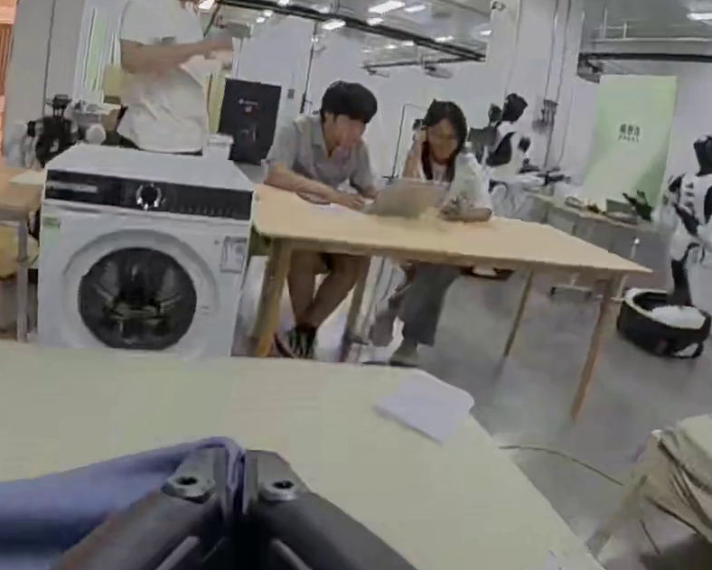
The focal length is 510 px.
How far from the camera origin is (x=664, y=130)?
13.191 ft

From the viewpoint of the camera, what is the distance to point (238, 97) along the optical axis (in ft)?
24.36

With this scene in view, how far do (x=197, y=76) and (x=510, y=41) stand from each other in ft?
18.00

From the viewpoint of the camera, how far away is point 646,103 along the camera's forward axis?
4.24m

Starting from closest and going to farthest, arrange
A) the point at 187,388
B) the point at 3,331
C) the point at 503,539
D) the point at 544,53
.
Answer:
1. the point at 503,539
2. the point at 187,388
3. the point at 3,331
4. the point at 544,53

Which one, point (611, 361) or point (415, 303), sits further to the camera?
point (611, 361)

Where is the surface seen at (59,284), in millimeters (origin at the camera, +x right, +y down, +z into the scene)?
(-810, 11, 1250)

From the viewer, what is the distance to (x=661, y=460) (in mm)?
1376

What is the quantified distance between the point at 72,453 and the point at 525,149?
4.10 meters

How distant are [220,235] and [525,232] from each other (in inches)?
58.72

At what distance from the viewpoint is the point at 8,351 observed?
0.79 meters

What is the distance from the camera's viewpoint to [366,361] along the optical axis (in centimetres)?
246.2

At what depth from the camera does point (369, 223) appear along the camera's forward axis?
1783 mm

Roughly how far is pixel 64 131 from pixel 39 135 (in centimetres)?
14.8

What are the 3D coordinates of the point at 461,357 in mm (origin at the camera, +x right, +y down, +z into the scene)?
(566, 384, 2720)

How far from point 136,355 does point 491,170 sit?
12.396 ft

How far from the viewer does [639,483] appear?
1.45 meters

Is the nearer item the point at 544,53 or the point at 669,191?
the point at 669,191

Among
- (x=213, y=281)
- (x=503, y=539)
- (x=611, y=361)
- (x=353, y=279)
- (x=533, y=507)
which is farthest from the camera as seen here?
(x=611, y=361)

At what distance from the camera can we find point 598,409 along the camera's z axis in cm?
243.8

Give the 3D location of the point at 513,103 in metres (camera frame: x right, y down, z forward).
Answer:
(1.370, -1.457, 4.047)

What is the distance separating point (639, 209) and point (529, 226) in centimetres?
146.6

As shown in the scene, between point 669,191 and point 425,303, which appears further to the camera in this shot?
point 669,191
